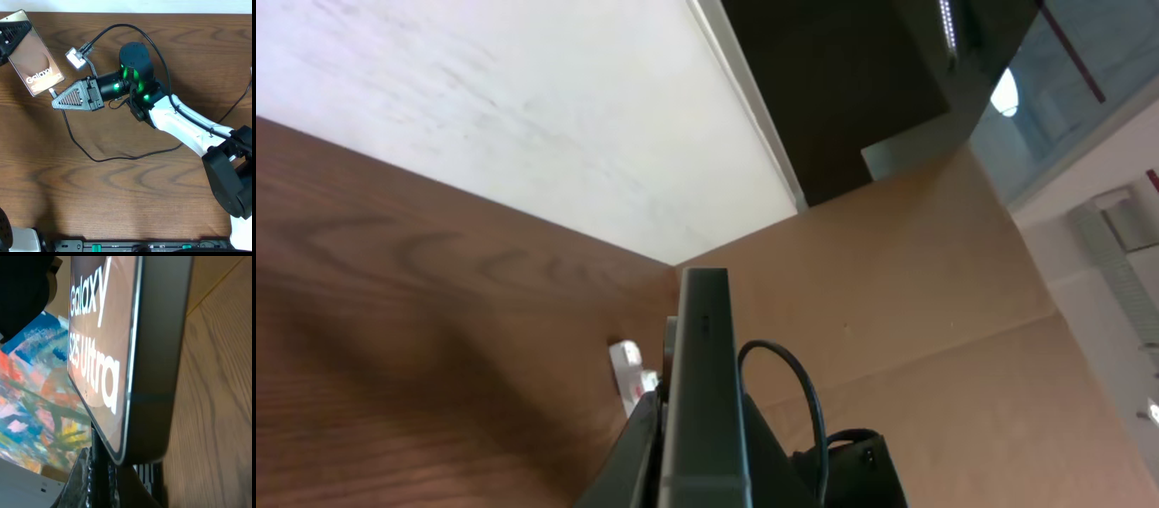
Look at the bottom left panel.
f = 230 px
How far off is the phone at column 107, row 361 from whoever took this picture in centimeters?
5 centimetres
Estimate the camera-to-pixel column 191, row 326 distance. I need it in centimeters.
66 centimetres
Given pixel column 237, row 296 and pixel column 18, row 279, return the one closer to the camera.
Pixel column 18, row 279
